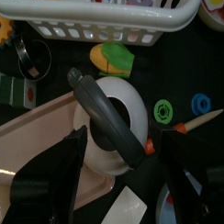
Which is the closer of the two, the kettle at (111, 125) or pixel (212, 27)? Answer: the kettle at (111, 125)
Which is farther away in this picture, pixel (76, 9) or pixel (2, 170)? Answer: pixel (2, 170)
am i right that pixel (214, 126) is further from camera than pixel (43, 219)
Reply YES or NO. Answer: YES
